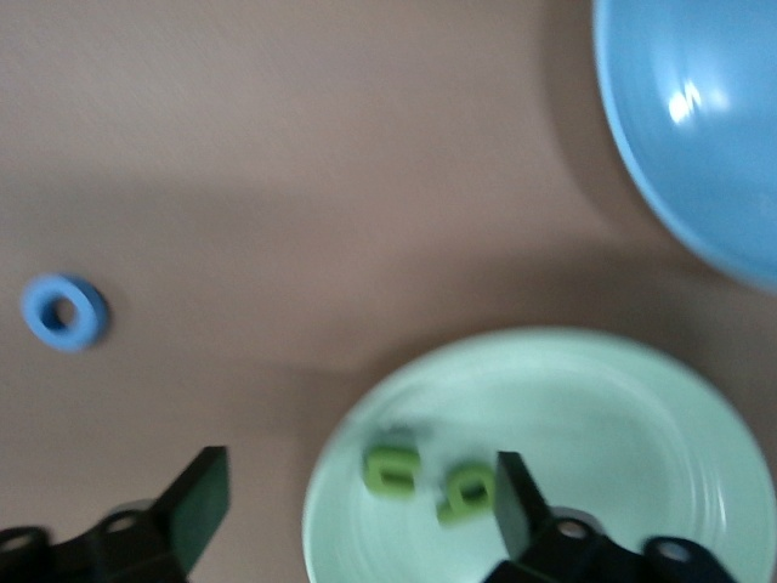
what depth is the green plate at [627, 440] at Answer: 7.8 inches
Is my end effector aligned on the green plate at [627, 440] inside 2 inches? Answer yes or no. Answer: No
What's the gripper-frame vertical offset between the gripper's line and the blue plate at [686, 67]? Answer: 5.6 inches up
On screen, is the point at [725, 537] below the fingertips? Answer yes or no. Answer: Yes
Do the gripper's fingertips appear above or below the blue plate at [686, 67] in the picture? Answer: Below
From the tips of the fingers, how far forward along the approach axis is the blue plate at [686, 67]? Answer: 0.5 inches
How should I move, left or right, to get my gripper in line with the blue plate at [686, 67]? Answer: Right
